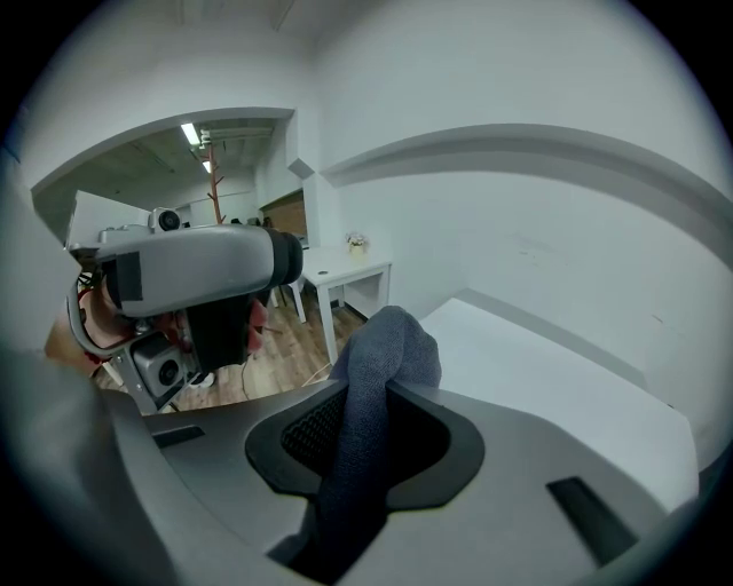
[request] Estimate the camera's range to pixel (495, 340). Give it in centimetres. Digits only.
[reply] 50.4
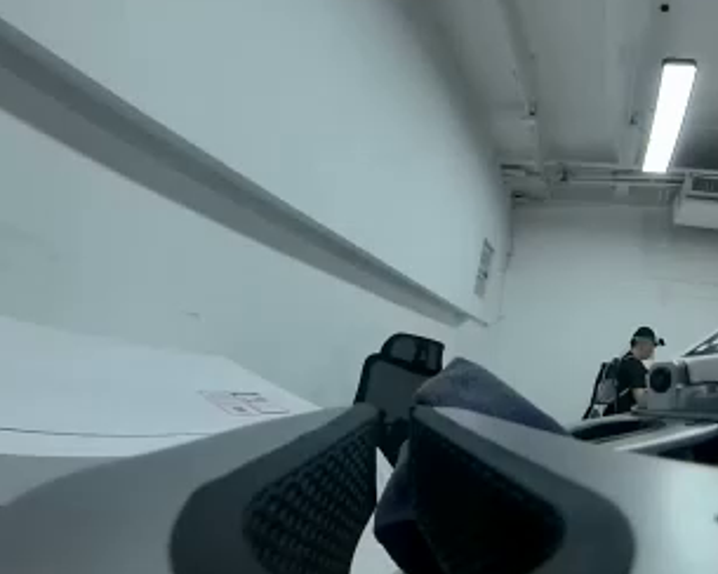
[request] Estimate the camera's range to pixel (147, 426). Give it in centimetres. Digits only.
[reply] 28.3
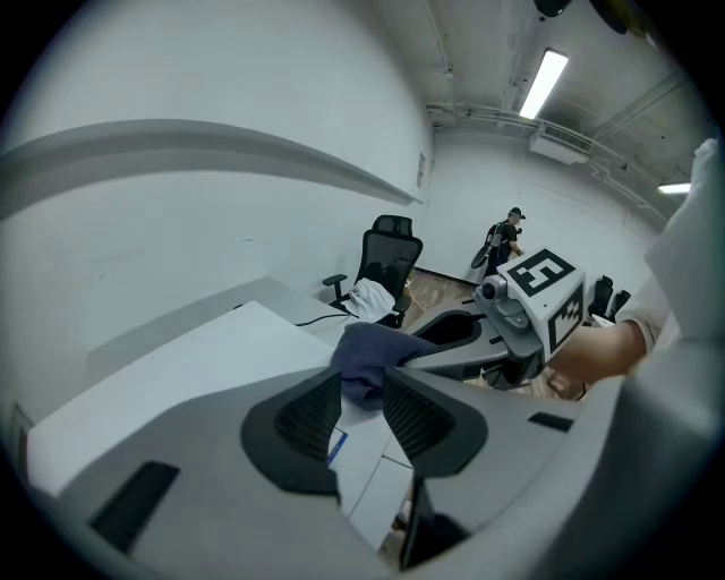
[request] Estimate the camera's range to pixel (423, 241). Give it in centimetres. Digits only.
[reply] 344.2
